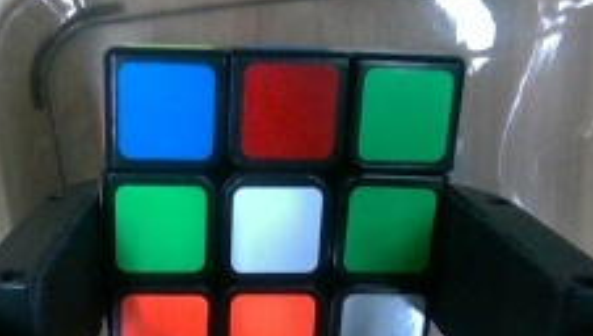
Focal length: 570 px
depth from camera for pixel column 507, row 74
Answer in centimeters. 16 centimeters
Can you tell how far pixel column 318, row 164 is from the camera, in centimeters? 8 centimeters
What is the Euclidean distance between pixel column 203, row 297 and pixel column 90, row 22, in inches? 3 inches
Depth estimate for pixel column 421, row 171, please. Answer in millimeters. 85 millimeters
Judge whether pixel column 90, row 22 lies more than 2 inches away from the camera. yes
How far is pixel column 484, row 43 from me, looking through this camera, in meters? 0.16 meters
